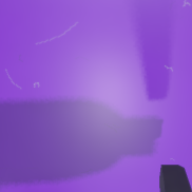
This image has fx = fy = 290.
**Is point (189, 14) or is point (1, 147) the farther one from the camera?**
point (1, 147)

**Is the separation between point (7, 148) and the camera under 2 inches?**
nope

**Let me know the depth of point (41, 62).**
3.5 inches

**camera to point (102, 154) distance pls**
4.5 inches

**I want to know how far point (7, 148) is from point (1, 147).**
0.1 inches

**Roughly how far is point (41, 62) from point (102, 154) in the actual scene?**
1.8 inches

